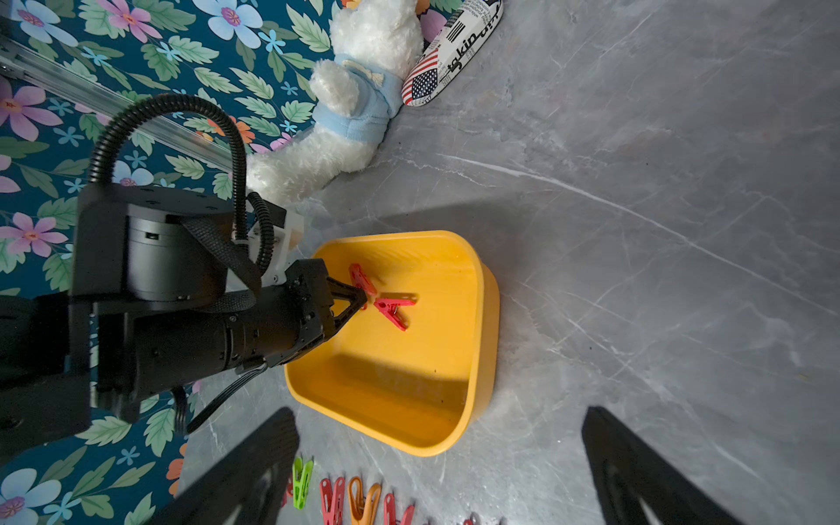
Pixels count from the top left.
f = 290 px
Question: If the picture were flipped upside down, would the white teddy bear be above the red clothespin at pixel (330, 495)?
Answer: no

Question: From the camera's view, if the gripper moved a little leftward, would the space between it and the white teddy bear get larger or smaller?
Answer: smaller

